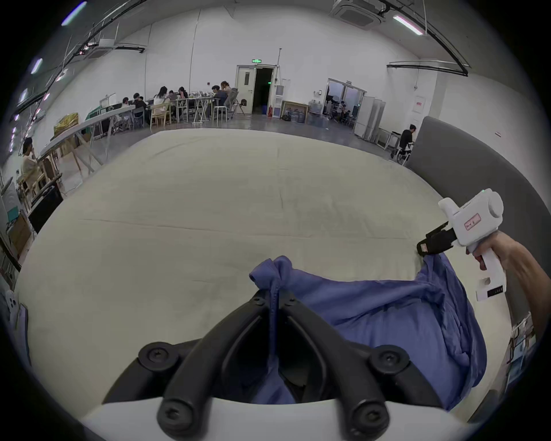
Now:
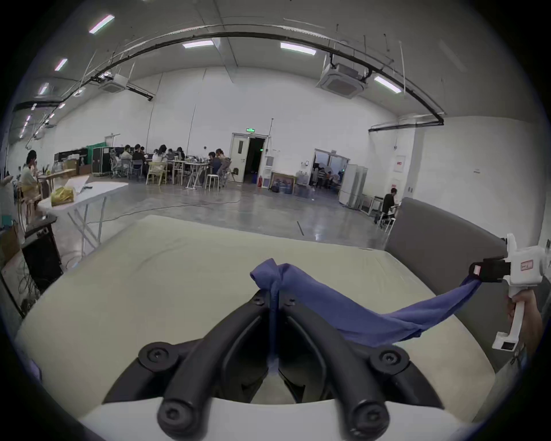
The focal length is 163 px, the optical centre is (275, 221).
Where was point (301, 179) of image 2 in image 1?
[314, 108]
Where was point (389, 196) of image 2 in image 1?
[408, 133]
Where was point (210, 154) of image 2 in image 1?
[214, 88]
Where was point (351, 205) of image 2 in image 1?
[367, 137]
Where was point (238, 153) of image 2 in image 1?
[245, 85]
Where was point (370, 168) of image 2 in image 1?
[388, 103]
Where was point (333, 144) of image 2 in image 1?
[347, 77]
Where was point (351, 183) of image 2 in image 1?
[367, 115]
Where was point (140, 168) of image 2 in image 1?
[142, 115]
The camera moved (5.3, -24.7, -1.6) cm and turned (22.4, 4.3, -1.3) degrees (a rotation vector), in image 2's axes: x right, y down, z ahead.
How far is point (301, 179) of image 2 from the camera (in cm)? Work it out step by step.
Match in image 1: (314, 108)
Lens distortion: too large to triangulate
Depth ≈ 653.5 cm
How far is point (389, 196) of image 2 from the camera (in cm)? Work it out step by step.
Match in image 1: (408, 133)
Lens distortion: too large to triangulate
Depth ≈ 412.8 cm
